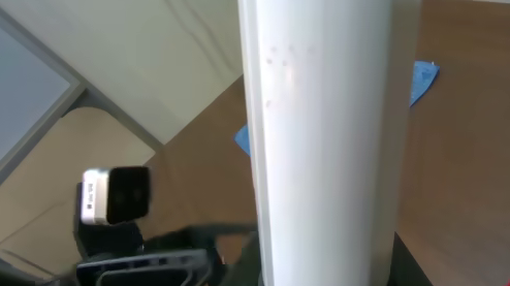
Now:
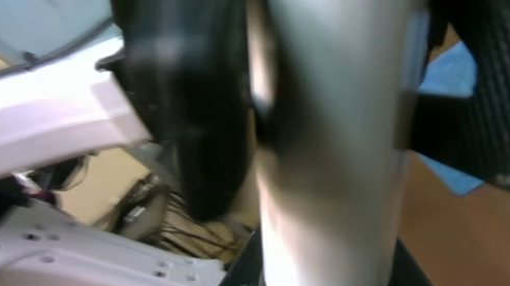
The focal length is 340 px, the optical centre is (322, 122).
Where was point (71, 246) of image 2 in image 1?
out of view
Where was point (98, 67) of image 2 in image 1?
out of view
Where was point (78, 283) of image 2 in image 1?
out of view
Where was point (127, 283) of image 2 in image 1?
out of view
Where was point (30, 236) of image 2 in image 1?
out of view
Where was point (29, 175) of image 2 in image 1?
out of view
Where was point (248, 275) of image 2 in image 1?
on the gripper
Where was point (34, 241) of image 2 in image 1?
out of view
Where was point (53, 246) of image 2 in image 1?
out of view
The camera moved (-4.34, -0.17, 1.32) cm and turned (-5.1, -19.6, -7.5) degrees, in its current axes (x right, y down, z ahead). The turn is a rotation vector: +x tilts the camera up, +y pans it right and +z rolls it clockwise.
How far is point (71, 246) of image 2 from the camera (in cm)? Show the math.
Match in image 1: out of view, so can't triangulate
Estimated depth ≈ 28.0 cm
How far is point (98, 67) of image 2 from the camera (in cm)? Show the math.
Match in image 1: out of view, so can't triangulate
Estimated depth ≈ 19.3 cm
